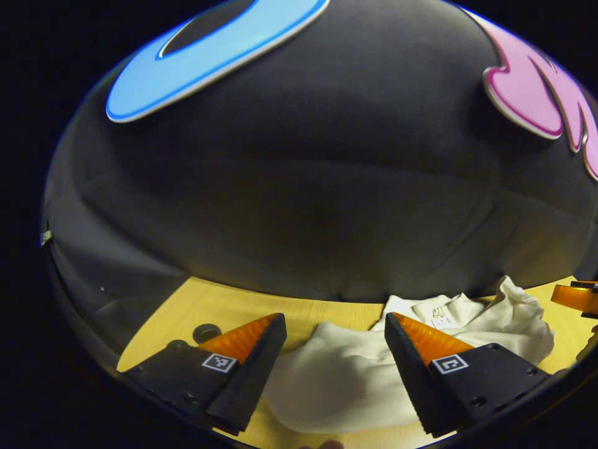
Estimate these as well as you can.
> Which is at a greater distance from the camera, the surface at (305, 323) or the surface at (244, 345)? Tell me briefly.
The surface at (305, 323) is more distant.
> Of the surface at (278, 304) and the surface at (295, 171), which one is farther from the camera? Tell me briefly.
The more distant is the surface at (278, 304).
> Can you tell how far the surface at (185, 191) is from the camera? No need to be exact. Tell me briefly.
Roughly 0.20 meters.
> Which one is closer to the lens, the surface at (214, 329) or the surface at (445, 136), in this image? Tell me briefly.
The surface at (445, 136).
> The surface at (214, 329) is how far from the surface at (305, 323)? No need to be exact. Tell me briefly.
About 0.15 meters apart.
